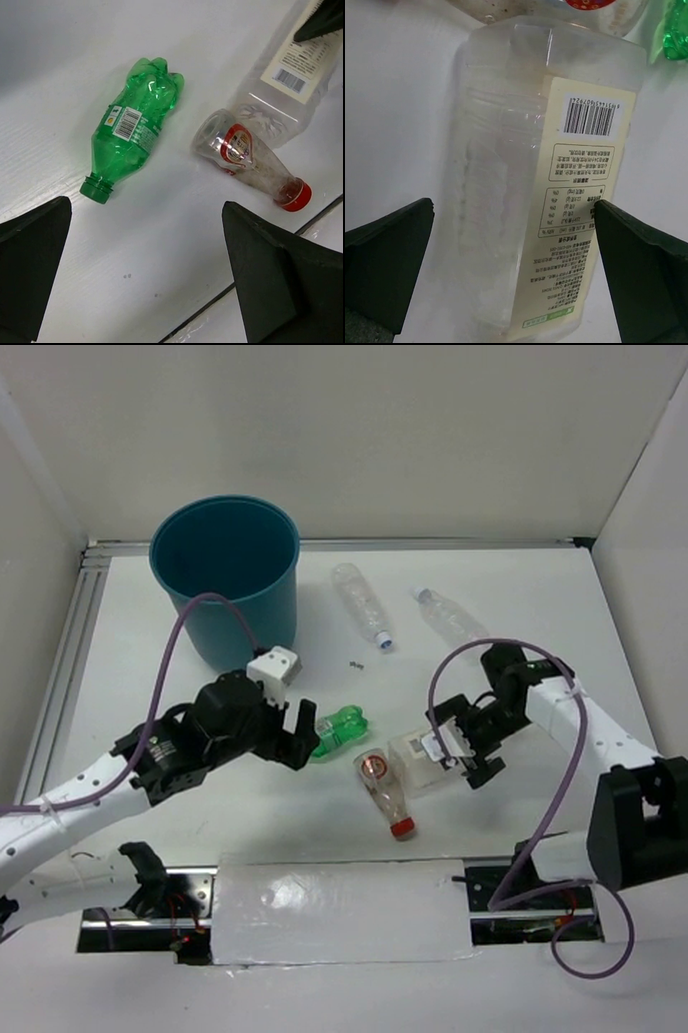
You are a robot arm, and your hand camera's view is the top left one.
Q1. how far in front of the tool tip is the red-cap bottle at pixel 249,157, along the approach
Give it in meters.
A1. 0.116 m in the pointing direction.

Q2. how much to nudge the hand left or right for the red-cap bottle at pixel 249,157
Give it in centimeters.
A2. Approximately 10.1 cm right.

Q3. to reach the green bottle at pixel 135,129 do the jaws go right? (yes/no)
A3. no

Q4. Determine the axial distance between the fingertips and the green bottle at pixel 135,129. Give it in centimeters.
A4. 12.2 cm in the pointing direction.

